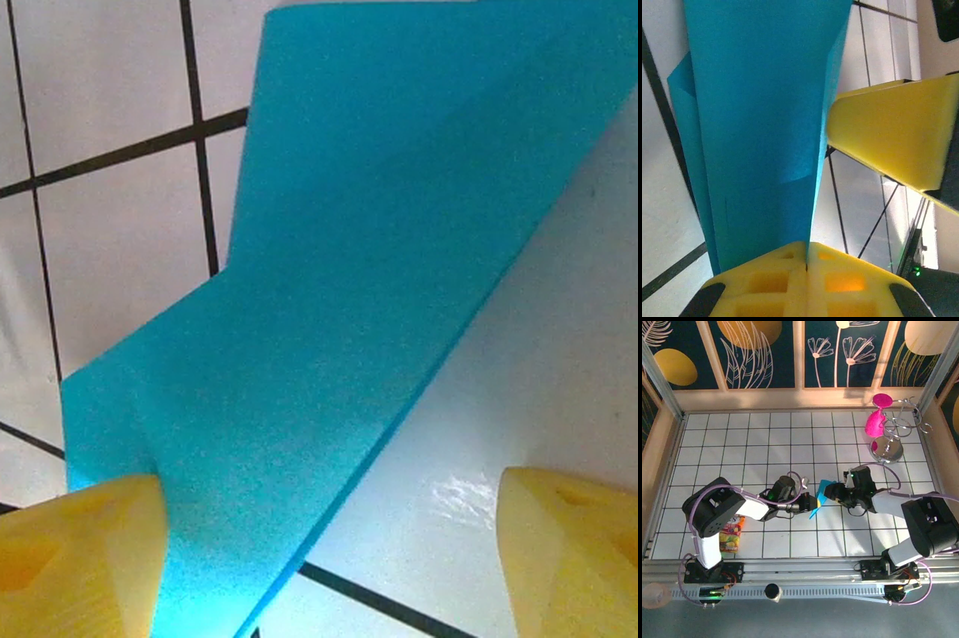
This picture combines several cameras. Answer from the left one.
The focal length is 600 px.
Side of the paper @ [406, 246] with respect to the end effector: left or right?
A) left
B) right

B) right

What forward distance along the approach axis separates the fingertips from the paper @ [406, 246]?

0.6 inches.

